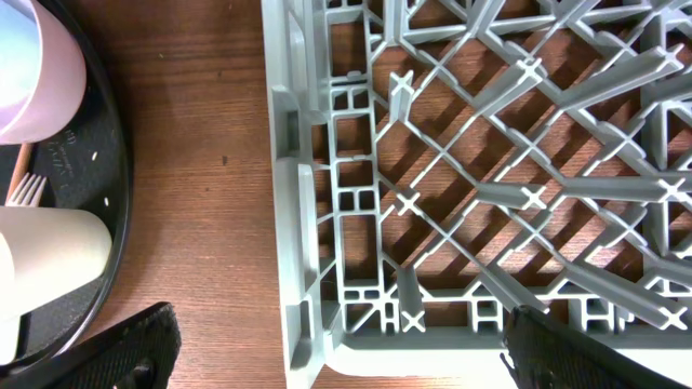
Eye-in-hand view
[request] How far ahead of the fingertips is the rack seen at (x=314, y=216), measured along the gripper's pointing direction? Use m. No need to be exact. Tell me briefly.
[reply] Roughly 0.10 m ahead of the tips.
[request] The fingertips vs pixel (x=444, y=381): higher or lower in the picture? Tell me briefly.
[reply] In the picture, the fingertips appear higher than pixel (x=444, y=381).
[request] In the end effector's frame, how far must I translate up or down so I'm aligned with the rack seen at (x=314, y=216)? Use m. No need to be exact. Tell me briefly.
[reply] Move 0.02 m down.
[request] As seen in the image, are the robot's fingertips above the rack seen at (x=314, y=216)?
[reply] Nope.
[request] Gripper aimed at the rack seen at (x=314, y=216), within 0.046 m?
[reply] yep
